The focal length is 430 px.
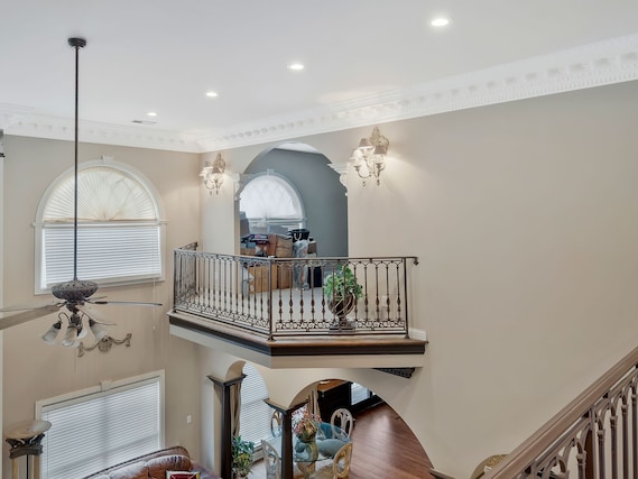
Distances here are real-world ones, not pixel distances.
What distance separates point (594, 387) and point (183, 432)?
6714mm

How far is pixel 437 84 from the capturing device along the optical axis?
13.8ft

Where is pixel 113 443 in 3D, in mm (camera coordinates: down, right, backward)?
(2971, -2991, -6190)

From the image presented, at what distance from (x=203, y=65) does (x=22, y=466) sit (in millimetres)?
5309

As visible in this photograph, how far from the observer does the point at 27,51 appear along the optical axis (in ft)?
10.7

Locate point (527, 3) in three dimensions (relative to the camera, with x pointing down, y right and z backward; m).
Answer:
(-1.44, 1.27, -2.69)

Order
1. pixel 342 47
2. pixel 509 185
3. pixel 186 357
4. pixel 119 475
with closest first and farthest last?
pixel 342 47 < pixel 509 185 < pixel 119 475 < pixel 186 357

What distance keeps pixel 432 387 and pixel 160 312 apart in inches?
170

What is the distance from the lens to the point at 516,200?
13.0 feet

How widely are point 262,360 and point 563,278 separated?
9.80ft

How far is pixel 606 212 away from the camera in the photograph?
352 cm

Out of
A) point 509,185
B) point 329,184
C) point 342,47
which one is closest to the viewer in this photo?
point 342,47

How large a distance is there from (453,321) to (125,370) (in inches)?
187

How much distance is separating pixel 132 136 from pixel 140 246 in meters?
1.62

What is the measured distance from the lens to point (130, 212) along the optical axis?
6341 mm

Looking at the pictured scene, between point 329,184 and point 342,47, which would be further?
point 329,184

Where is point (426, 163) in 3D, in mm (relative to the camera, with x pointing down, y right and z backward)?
(-791, 1112, -4523)

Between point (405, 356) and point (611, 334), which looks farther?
point (405, 356)

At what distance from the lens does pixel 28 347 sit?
5.40 m

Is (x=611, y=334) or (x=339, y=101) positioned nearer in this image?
(x=611, y=334)

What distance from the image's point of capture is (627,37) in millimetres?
3197

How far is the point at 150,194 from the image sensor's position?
6.53m

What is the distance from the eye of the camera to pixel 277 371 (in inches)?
241
